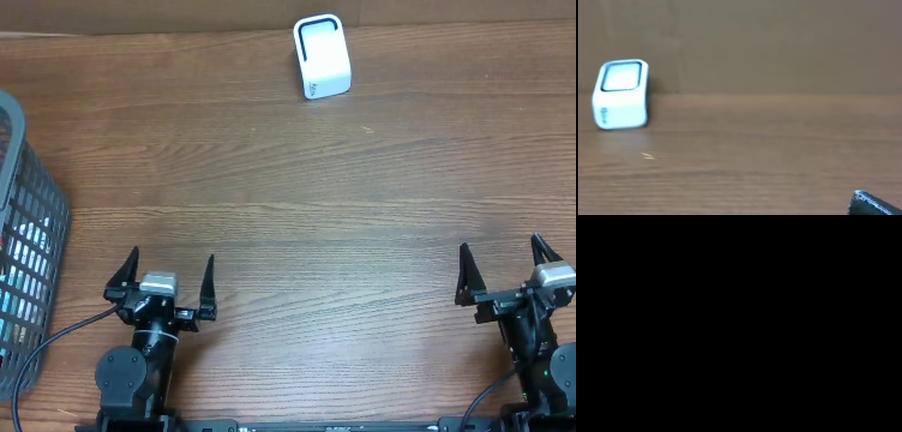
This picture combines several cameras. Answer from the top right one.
1. How wide do my fingers need to spread to hold the scanner at <620, 95>?
A: 9.6 cm
B: 15.2 cm
A: 9.6 cm
